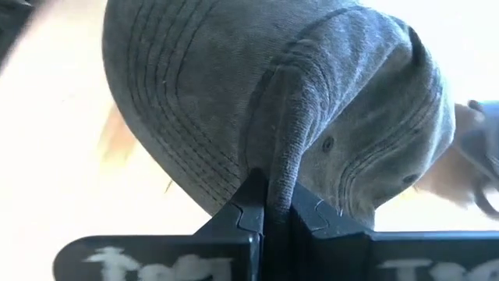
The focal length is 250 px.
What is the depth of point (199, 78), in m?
0.114
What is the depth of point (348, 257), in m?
0.041
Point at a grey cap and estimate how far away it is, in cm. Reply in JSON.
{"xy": [290, 87], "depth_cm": 9.6}
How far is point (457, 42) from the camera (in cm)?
29.7
